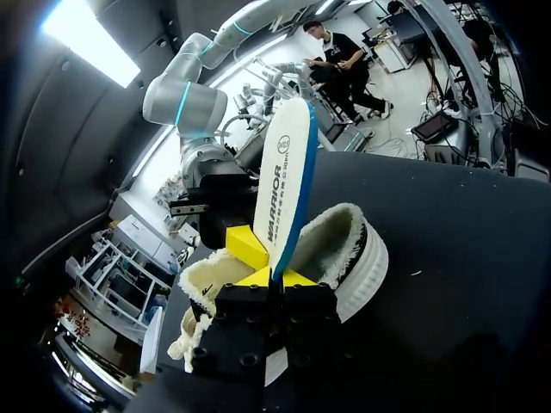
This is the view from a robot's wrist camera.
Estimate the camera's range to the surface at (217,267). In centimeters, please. 13.9 cm
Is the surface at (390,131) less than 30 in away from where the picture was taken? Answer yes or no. No
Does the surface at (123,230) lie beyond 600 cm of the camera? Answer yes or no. No
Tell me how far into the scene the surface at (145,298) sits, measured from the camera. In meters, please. 2.110 m
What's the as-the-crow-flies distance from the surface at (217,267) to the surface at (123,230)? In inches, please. 163.3 in
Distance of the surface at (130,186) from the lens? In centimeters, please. 367.6 cm
